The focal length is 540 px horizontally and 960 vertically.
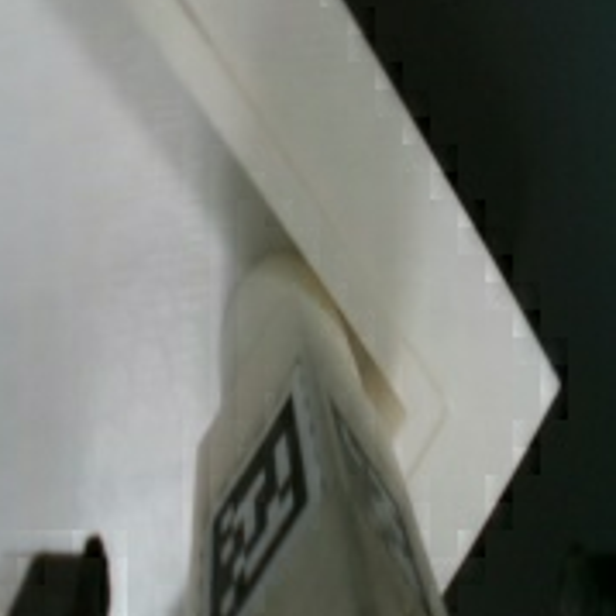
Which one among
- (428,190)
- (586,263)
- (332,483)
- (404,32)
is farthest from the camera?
(586,263)

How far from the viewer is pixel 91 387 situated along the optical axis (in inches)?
5.57

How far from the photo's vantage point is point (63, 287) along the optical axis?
136mm

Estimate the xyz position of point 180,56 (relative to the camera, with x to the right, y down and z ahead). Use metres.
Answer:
(-0.025, -0.027, 0.104)

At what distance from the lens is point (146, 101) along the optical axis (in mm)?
131

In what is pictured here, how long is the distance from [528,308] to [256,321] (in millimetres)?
83

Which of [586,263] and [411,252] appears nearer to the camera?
[411,252]

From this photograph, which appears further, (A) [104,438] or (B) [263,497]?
(A) [104,438]

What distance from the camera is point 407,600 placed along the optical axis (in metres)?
0.073

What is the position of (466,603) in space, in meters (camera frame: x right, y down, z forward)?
(0.050, 0.053, 0.175)

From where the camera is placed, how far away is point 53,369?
13.9cm

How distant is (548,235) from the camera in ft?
0.506

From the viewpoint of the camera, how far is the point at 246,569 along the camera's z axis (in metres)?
0.081

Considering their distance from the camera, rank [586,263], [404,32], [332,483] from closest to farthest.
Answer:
[332,483] → [404,32] → [586,263]

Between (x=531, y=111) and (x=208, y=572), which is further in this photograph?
(x=531, y=111)

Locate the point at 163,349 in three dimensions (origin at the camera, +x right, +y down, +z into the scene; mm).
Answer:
(-38, 6, 143)

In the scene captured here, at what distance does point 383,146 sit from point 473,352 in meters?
0.036

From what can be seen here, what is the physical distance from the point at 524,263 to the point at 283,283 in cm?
7.3

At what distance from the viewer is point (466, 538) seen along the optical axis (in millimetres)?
136

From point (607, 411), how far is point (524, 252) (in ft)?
0.142

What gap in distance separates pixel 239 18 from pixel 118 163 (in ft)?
0.147

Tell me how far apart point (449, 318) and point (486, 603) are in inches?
3.09

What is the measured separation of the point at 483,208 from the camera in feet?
0.492
